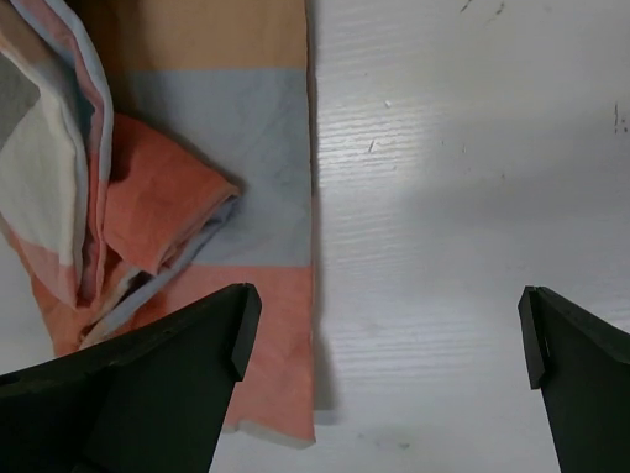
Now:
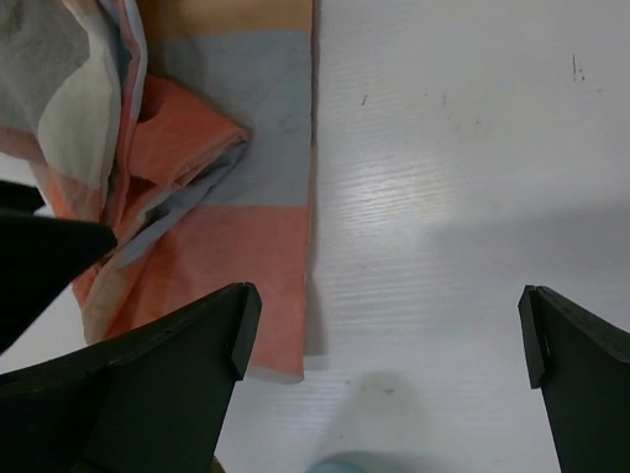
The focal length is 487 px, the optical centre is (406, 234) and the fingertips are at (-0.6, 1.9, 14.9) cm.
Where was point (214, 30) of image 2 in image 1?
[189, 64]
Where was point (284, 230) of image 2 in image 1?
[286, 291]
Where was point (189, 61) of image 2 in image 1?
[161, 98]
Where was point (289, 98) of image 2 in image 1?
[284, 147]
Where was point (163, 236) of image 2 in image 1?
[150, 297]
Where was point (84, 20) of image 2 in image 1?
[31, 71]
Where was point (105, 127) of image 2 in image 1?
[72, 194]
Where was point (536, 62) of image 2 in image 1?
[572, 109]
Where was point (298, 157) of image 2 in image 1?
[298, 212]
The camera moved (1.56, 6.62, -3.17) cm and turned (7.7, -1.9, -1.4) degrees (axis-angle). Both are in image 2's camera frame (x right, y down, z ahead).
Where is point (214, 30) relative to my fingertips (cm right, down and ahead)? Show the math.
Match in image 1: (189, 64)
Lens distortion: small
Without the rotation = (189, 64) rotated by (-7.7, 1.9, 1.4) degrees = (219, 132)
Parallax in y = 132 - 30 = 102 px
Pixels from centre = 132 - 234 = -102 px
Depth = (focal length · move down - pixels from centre · move ahead) / parallax = (487 · 6.62 - (-102) · (-3.17)) / 102 = (3223.94 - 323.34) / 102 = 2900.6 / 102 = 28.4 cm
Right of the camera ≈ -11.3 cm
Down from the camera ≈ -12.1 cm
From the fingertips = (right, down, depth) - fingertips = (-11.3, -12.1, 28.4) - (-0.6, 1.9, 14.9) = (-10.7, -14.0, 13.5) cm
Between the fingers? no
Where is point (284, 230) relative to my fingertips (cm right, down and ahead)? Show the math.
Match in image 1: (286, 291)
Lens distortion: small
Without the rotation = (286, 291) rotated by (-7.7, 1.9, 1.4) degrees = (298, 355)
Parallax in y = 355 - 230 = 125 px
Pixels from centre = 355 - 234 = 121 px
Depth = (focal length · move down - pixels from centre · move ahead) / parallax = (487 · 6.62 - 121 · (-3.17)) / 125 = (3223.94 - (-383.57)) / 125 = 3607.51 / 125 = 28.9 cm
Right of the camera = (x - centre x) · depth / focal length = (284 - 406) · 28.9 / 487 = -7.2 cm
Down from the camera = (y - centre y) · depth / focal length = (230 - 234) · 28.9 / 487 = -0.2 cm
From the fingertips = (right, down, depth) - fingertips = (-7.2, -0.2, 28.9) - (-0.6, 1.9, 14.9) = (-6.6, -2.1, 14.0) cm
Between the fingers? no
